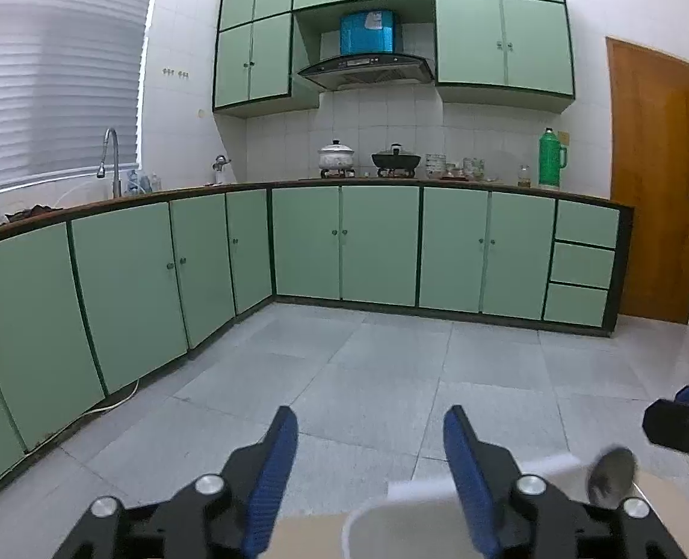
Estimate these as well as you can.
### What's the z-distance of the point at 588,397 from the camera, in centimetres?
118.9 cm.

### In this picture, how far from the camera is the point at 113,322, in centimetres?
120.7 cm.

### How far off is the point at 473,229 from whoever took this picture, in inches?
73.6 in.

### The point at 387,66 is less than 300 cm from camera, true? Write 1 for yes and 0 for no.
1

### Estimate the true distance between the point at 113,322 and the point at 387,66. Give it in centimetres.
190.9 cm.

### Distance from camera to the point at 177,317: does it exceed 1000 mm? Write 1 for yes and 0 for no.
1

